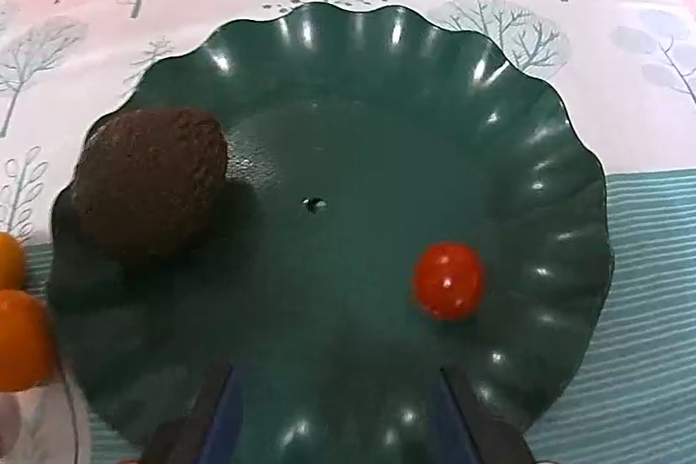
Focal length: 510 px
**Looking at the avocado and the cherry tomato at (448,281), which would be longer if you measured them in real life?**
The avocado.

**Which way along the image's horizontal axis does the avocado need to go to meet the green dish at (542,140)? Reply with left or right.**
Right.

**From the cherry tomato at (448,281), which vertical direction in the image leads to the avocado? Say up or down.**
Up.

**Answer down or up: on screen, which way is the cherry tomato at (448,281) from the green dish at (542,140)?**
Down.

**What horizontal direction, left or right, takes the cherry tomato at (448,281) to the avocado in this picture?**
Left.

